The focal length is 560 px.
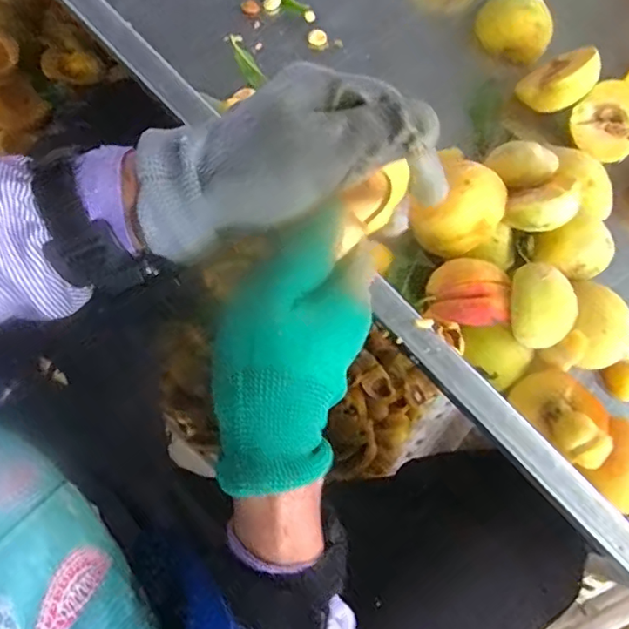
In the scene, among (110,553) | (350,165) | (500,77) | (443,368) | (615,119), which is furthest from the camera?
(500,77)

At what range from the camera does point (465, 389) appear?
13.88 inches

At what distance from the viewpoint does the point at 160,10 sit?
0.452m

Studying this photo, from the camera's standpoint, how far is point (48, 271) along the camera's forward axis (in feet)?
0.877

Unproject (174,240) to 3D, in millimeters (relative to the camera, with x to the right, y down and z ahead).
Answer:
(-66, -35, 259)

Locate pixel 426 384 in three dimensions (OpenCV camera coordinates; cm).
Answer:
(13.0, 8.1, 65.9)

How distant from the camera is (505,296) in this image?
1.196ft

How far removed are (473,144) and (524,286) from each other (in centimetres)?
15.1

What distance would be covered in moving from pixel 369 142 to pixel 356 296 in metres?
0.068

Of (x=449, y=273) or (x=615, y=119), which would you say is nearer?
(x=449, y=273)

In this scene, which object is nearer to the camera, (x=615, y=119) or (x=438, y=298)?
(x=438, y=298)

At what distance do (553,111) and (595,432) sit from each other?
24.7 centimetres

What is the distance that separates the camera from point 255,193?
243mm

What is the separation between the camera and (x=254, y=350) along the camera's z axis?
0.239m

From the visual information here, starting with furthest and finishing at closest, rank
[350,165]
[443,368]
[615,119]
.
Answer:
[615,119] > [443,368] > [350,165]

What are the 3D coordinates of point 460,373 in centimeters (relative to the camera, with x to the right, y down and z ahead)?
(9.1, 3.6, 35.4)

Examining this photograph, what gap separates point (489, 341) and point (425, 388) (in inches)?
10.82

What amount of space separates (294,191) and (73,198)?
0.332 ft

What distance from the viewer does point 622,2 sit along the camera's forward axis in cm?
51.6

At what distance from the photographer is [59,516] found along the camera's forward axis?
0.244m

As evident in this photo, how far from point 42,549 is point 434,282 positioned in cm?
27.5

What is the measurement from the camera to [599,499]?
348 millimetres

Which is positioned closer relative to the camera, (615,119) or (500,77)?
(615,119)
